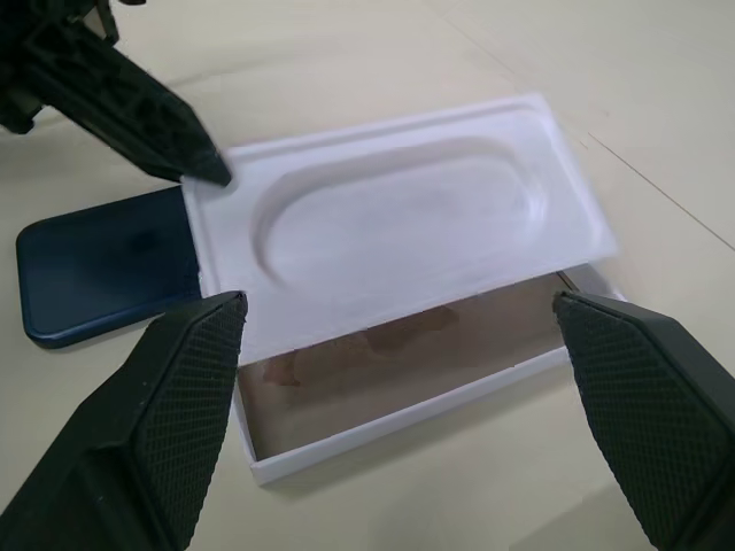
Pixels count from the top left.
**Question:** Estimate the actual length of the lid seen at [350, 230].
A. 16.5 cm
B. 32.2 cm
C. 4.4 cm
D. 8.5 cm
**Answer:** A

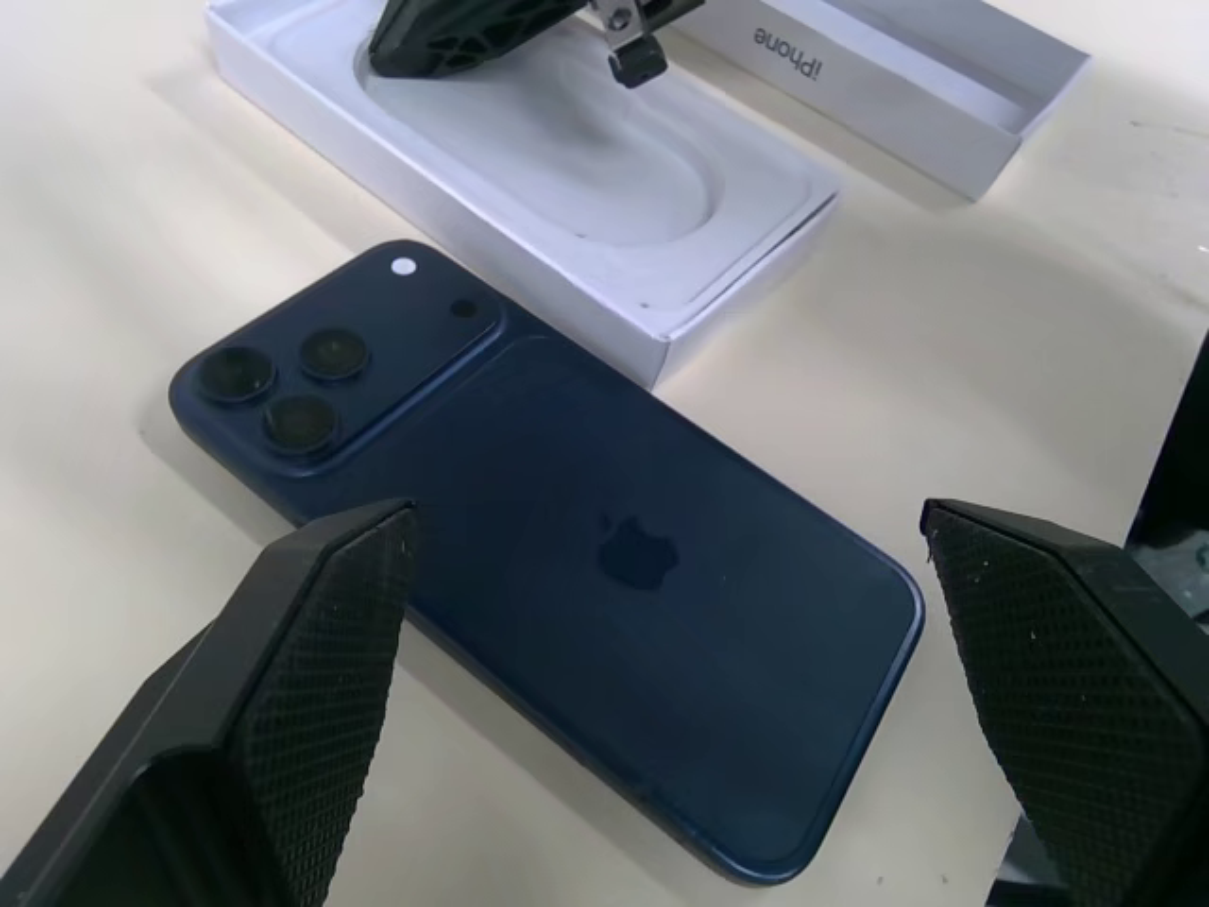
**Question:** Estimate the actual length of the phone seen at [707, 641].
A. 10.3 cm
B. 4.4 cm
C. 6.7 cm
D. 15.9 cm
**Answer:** D

